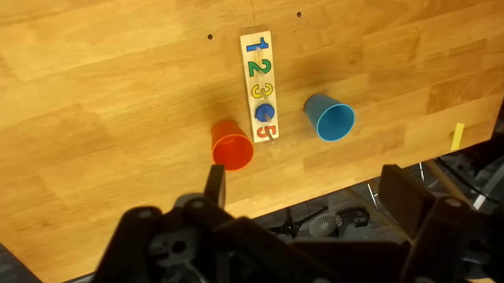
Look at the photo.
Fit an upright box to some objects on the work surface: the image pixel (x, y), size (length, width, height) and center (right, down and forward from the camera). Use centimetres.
1. wooden number peg board: [256, 48], [21.1, 5.5, 2.7], [1.9, -9.2, 54.7] cm
2. blue cup: [332, 120], [8.4, 7.8, 7.2], [14.9, -5.1, 57.8] cm

